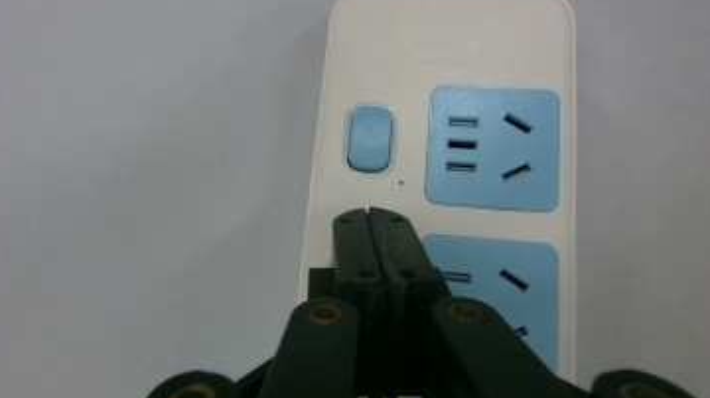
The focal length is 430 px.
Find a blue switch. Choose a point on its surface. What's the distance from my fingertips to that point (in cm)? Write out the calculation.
Where the fingertips would meet: pixel (369, 243), depth ≈ 11.4 cm
Blue switch: pixel (369, 138), depth ≈ 12.1 cm
Ahead = object depth − fingertip depth = 12.1 − 11.4 = 0.7 cm
Right of the fingertips ≈ 0.1 cm
Down from the fingertips ≈ -2.9 cm
Straight-line distance = √(ahead² + right² + down²) = √(0.7² + 0.1² + (-2.9)²) = 3.0 cm
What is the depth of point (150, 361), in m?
0.146
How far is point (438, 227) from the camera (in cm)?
11.5
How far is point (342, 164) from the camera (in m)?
0.123
